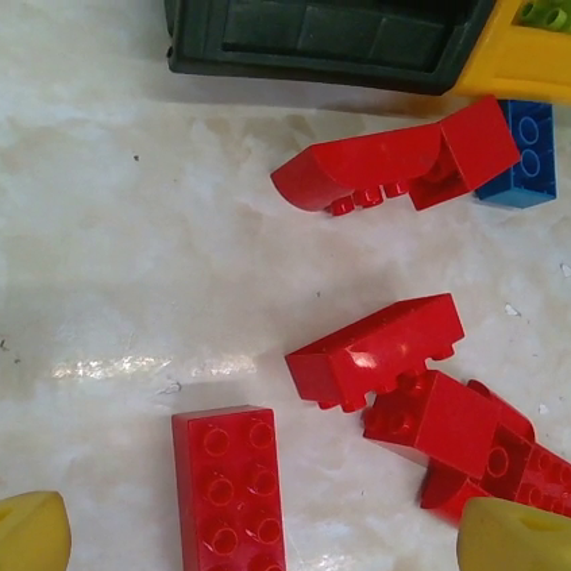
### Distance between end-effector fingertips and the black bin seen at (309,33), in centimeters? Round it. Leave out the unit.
16

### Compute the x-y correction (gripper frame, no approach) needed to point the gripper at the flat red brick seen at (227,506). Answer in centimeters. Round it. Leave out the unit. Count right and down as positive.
[-1, 6]

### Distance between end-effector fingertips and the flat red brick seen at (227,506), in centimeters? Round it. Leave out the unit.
9

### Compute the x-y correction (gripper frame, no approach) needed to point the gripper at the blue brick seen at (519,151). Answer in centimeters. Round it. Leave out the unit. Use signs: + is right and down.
[12, -4]

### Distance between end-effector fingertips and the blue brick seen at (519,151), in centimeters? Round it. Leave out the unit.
23

